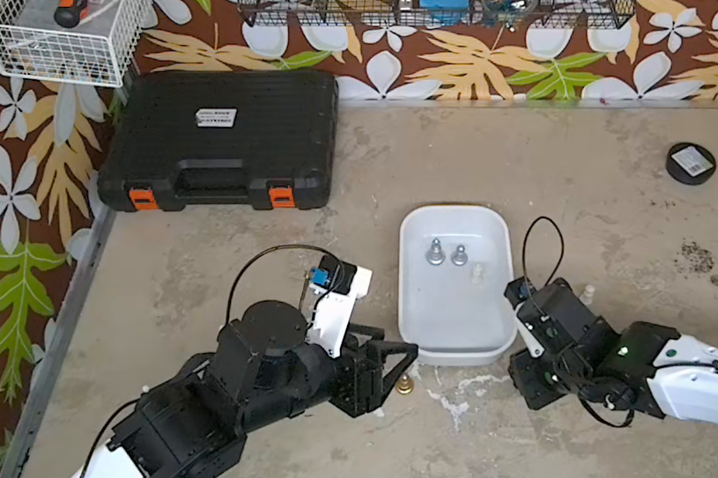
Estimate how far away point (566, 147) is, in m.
1.177
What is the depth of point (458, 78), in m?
1.233
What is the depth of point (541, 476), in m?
0.826
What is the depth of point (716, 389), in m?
0.546
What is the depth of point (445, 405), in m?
0.877
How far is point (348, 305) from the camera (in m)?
0.636
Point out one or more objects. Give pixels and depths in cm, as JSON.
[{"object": "red black screwdriver", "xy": [72, 3], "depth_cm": 81.0}, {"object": "blue object in basket", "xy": [444, 3], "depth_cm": 97.8}, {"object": "black round tape disc", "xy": [689, 162], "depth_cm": 112.5}, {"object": "black tool case", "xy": [173, 139], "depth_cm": 110.7}]
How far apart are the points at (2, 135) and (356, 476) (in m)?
0.647
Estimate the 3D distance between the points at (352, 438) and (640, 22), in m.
0.824
